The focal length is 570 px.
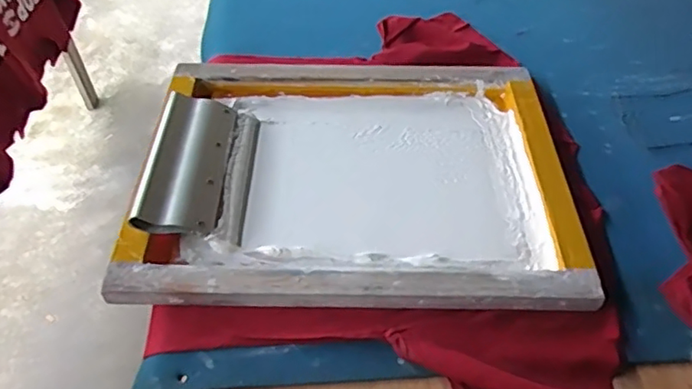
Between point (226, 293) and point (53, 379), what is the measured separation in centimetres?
124.0

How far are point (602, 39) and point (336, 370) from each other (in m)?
0.85

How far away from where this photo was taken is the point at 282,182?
33.97 inches

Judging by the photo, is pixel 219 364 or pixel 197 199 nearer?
pixel 219 364

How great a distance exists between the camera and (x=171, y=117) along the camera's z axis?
0.87m

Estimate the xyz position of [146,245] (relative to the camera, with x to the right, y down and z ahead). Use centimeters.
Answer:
(-25.5, 6.5, 72.8)

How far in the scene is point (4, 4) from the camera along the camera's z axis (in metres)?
1.65

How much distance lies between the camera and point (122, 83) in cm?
245.1

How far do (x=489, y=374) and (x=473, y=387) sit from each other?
24 mm

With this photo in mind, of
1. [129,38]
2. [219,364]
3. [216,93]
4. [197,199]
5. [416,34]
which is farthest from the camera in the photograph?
[129,38]

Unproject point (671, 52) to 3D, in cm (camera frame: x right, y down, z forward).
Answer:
(61.8, -27.0, 107.8)

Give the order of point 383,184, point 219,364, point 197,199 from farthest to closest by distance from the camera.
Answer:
point 383,184, point 197,199, point 219,364

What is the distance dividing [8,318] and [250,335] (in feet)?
4.49

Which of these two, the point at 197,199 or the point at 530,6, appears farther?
the point at 530,6

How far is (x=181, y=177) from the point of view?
2.618 feet

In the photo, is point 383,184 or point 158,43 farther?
point 158,43

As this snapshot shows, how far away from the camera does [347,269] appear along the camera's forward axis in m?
0.72

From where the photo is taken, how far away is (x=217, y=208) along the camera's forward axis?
2.564ft

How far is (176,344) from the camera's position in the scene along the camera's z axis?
0.68 metres

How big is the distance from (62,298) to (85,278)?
85 mm

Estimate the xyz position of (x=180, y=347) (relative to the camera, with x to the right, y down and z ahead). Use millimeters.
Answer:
(-199, 183, 681)

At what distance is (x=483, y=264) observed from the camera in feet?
2.50

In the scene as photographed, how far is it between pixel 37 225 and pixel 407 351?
1.66 metres
